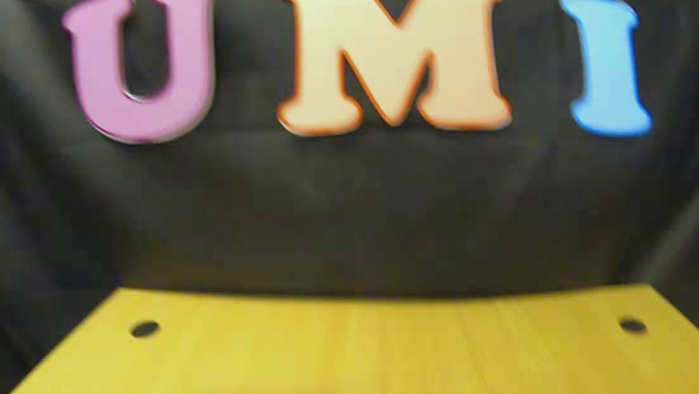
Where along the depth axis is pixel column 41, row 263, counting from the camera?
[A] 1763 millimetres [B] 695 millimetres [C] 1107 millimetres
B

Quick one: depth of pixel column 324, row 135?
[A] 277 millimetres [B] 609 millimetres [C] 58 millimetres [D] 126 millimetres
B

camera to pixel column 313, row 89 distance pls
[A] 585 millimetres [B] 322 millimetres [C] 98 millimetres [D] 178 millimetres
A

